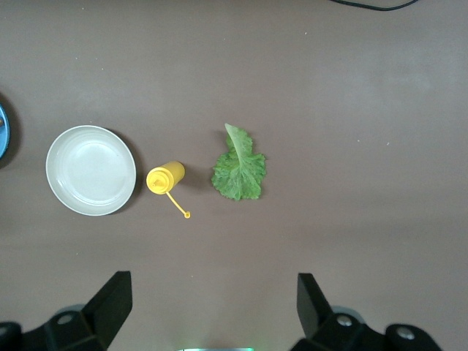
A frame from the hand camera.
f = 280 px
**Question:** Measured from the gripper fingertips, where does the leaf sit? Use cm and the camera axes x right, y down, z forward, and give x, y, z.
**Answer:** (1.9, -7.7, 44.1)

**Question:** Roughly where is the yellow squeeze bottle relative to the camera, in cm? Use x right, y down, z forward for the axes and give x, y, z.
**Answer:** (-12.3, 0.1, 48.3)

